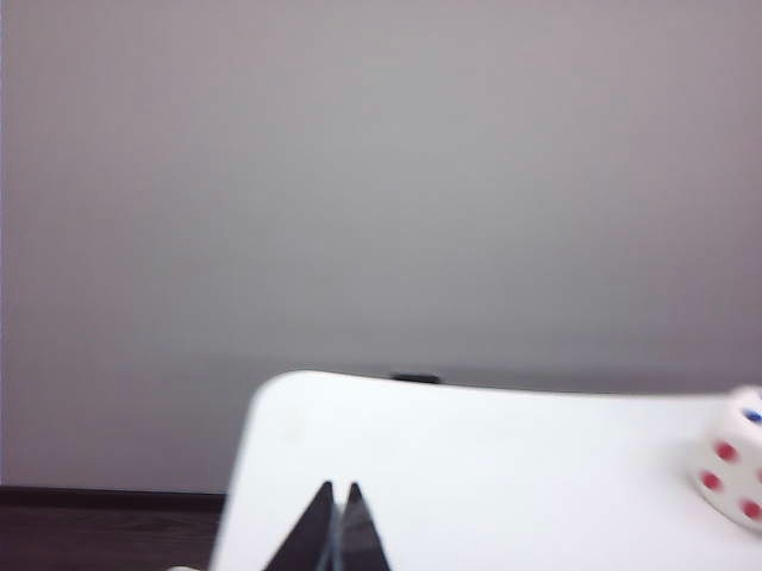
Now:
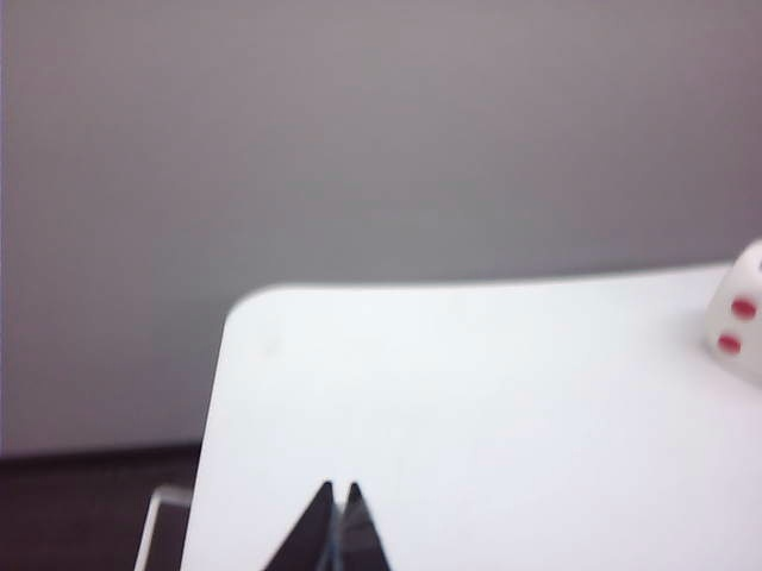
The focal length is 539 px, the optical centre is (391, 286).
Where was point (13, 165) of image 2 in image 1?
[75, 220]
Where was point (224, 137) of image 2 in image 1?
[270, 217]
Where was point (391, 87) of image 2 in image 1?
[425, 190]
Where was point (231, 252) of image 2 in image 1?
[259, 318]
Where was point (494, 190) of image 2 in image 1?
[510, 289]
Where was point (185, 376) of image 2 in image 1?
[195, 427]
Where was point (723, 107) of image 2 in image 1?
[730, 239]
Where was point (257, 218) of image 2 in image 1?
[288, 290]
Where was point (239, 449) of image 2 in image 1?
[261, 530]
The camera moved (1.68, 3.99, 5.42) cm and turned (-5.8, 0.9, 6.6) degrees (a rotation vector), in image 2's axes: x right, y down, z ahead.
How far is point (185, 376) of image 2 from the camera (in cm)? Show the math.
Same point in image 1: (195, 427)
Lens distortion: small
Corrected for the turn = (195, 427) rotated by (5.8, -0.9, -6.6) degrees = (204, 392)
Disparity in x = 204 - 185 = 19 px
Pixels from centre = 204 - 391 = -187 px
Depth = (focal length × move right - pixels from centre × move ahead) / disparity = (539 × 1.68 - (-187) × 5.42) / 19 = (905.52 - (-1013.54)) / 19 = 1919.06 / 19 = 101.0 cm
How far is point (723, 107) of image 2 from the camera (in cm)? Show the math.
Same point in image 1: (730, 239)
Lens distortion: small
Corrected for the turn = (730, 239) rotated by (5.8, -0.9, -6.6) degrees = (713, 145)
Disparity in y = 145 - 107 = 38 px
Pixels from centre = 145 - 286 = -141 px
Depth = (focal length × move down - pixels from centre × move ahead) / disparity = (539 × 3.99 - (-141) × 5.42) / 38 = (2150.61 - (-764.22)) / 38 = 2914.83 / 38 = 76.7 cm
